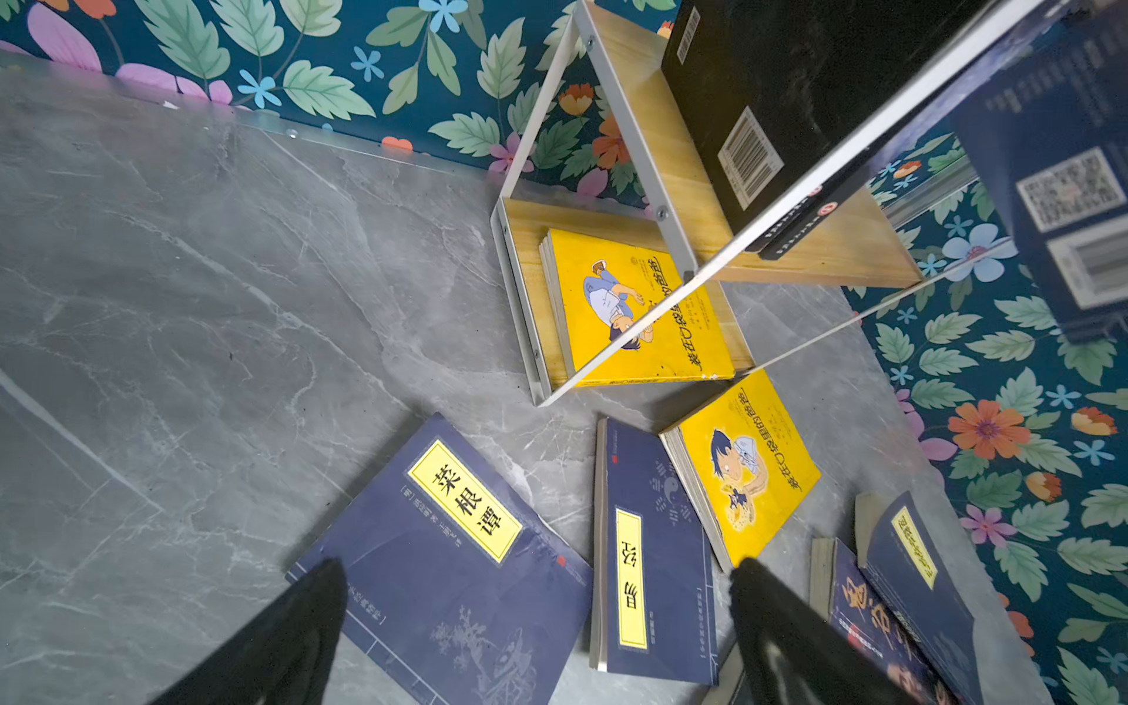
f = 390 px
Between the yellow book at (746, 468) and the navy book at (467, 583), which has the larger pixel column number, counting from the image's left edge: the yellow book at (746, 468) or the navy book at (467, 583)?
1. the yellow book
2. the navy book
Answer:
1
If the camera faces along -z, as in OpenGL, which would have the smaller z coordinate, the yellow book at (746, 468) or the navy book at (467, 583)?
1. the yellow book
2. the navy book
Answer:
1
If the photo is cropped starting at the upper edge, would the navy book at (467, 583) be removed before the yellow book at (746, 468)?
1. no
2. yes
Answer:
1
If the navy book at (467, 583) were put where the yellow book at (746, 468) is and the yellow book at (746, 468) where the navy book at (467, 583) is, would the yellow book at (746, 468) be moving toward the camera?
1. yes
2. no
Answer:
1
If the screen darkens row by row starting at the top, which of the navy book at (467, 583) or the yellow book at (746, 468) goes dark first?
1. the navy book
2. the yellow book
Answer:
2
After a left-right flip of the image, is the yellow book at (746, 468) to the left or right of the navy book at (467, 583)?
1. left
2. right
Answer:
1
